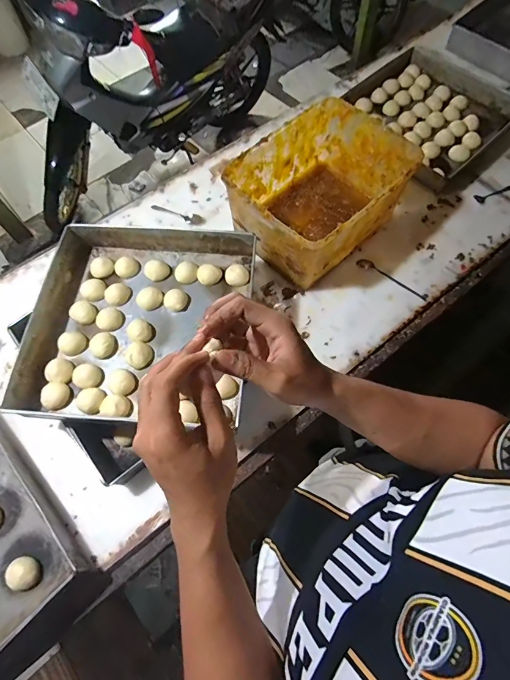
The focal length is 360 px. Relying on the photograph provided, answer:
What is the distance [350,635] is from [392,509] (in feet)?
0.36

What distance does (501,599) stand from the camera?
0.20m

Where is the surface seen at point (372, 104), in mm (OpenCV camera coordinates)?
(371, -741, 1137)

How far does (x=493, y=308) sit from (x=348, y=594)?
181.4 centimetres

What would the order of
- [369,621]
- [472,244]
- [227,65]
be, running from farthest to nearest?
[227,65] → [472,244] → [369,621]

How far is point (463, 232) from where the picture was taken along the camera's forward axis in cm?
90.8

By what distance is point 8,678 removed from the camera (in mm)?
573

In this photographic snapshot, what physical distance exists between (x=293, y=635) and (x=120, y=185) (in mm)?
2593

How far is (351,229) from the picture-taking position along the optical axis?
0.77 m

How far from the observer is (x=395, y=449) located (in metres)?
0.42

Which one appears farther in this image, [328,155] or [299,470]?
[299,470]

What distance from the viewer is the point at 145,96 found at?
2030mm

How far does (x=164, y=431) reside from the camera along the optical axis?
27.2 cm

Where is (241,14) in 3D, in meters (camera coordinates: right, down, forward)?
(-0.072, -1.691, 1.876)

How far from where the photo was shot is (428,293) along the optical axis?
0.84 metres

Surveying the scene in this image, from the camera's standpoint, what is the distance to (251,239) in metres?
0.77

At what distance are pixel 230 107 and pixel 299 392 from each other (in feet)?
8.88

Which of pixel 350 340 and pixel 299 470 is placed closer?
pixel 350 340

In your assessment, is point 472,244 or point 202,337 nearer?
point 202,337

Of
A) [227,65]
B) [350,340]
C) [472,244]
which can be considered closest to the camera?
[350,340]

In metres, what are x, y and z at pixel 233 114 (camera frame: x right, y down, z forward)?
(-0.152, -1.580, 2.528)

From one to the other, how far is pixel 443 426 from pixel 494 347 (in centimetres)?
164.6

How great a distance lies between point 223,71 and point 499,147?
6.232 ft
